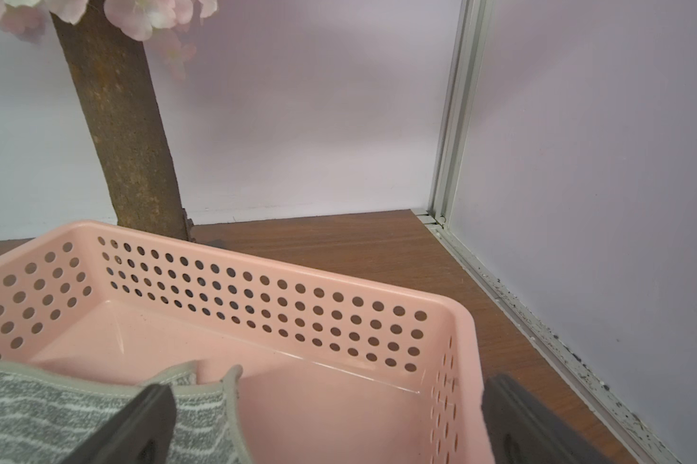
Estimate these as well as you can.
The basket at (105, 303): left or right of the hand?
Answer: left
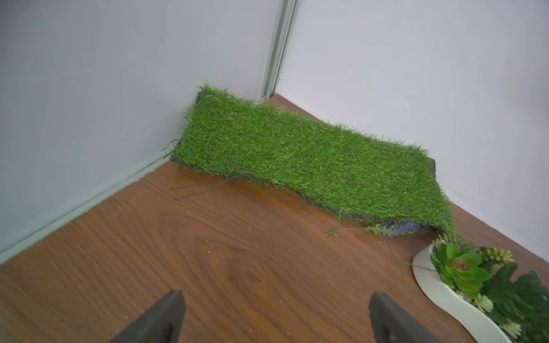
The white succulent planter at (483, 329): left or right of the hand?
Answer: right
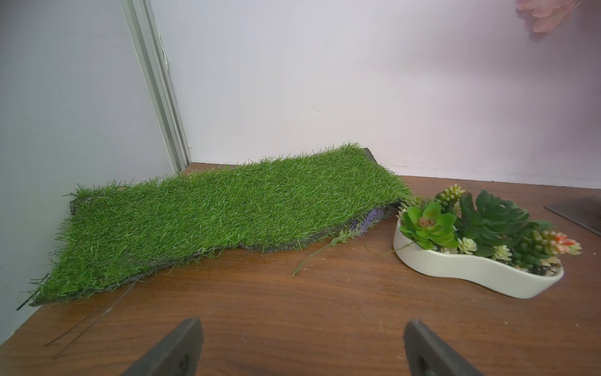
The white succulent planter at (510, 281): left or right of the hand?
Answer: right
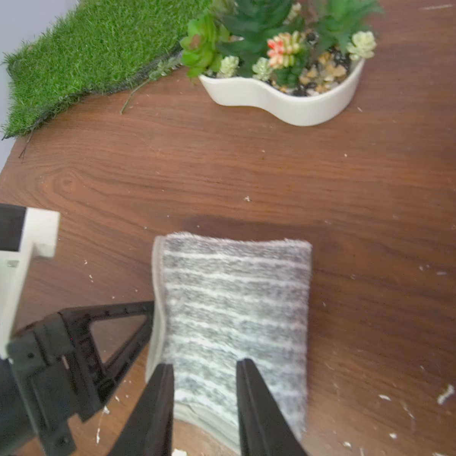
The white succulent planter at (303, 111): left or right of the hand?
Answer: right
